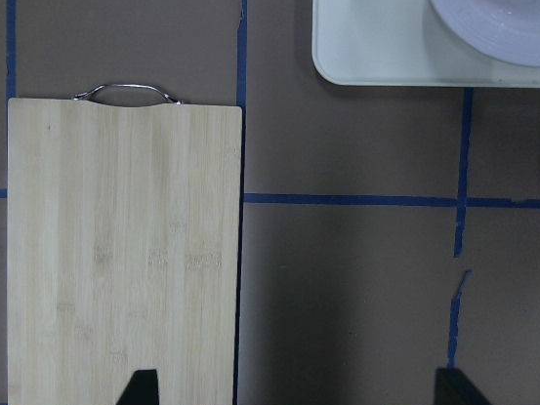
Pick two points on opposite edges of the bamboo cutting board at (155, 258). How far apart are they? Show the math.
True size ~ 23.7 cm
Opposite edges: (8, 254), (237, 261)
Apparent size = sqrt((237 - 8)**2 + (261 - 254)**2) = 229 px
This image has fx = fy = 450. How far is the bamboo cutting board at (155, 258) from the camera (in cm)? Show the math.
Depth = focal length * true size / apparent size = 450 * 23.7 / 229 = 46.6 cm
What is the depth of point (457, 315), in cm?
49.4
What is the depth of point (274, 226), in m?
0.48
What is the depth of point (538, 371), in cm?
50.0
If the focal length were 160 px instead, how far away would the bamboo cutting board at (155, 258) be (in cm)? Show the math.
Depth = focal length * true size / apparent size = 160 * 23.7 / 229 = 16.6 cm
